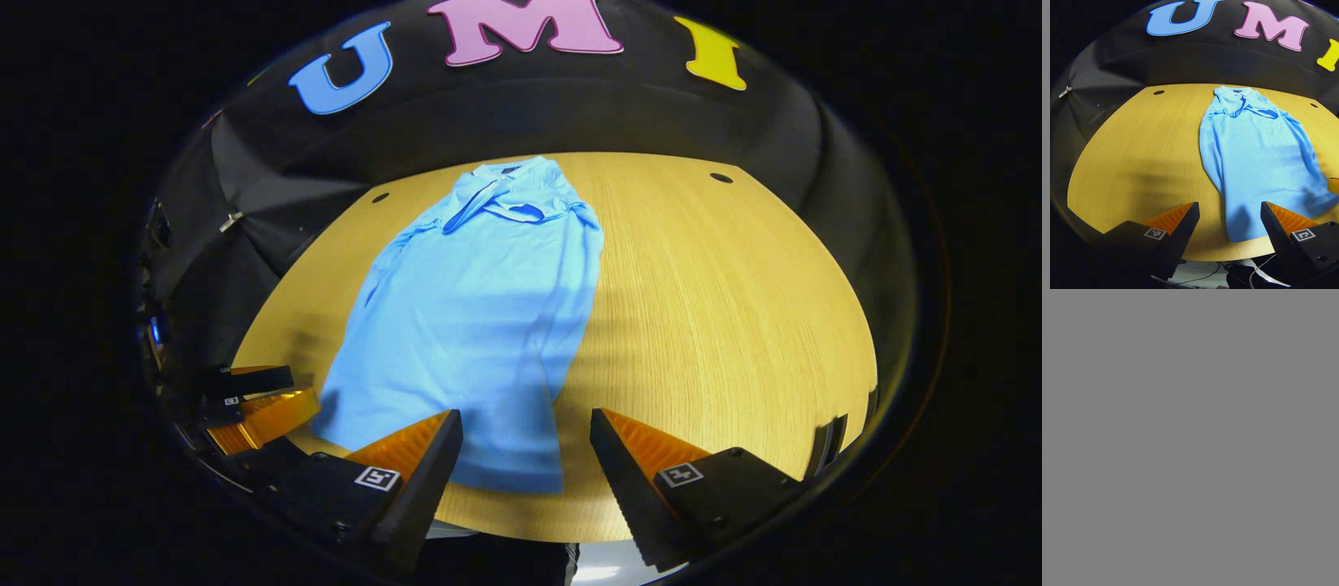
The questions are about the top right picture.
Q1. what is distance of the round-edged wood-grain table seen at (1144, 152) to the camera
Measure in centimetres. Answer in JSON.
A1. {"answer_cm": 27}

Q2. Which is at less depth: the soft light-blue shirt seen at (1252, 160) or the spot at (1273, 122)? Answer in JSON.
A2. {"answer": "soft light-blue shirt seen at (1252, 160)"}

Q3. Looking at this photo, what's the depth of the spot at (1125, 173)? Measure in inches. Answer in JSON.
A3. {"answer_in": 9}

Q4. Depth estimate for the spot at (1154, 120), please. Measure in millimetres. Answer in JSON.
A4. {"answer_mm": 358}

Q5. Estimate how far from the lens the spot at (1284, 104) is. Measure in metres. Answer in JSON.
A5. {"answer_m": 0.42}

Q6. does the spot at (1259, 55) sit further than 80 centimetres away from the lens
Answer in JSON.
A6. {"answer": false}

